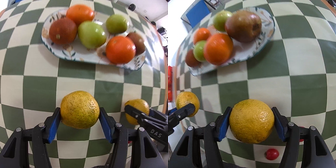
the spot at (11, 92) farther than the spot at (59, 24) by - 1.0 in
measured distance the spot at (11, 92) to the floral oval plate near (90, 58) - 8.2 in
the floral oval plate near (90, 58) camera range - 6.5 in
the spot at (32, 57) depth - 6.3 in
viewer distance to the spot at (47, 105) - 6.6 in
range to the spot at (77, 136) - 7.1 in
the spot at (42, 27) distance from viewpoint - 6.4 in
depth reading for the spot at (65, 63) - 7.0 in
